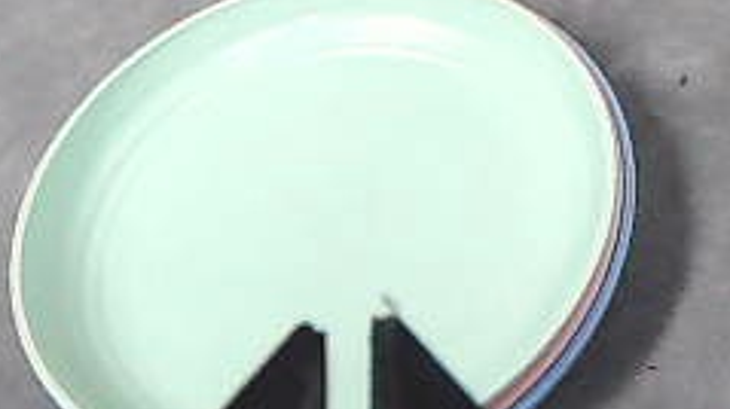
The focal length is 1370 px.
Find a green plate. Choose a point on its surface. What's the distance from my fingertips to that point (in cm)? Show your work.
Where the fingertips would meet: at (353, 368), depth ≈ 12.3 cm
Green plate: at (334, 148), depth ≈ 49.4 cm
Ahead = object depth - fingertip depth = 49.4 - 12.3 = 37.1 cm
Right of the fingertips ≈ -0.4 cm
Down from the fingertips ≈ 1.0 cm
Distance = √(ahead² + right² + down²) = √(37.1² + (-0.4)² + 1.0²) = 37.1 cm
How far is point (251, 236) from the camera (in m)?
0.481
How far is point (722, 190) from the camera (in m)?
0.440
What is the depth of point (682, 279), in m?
0.425
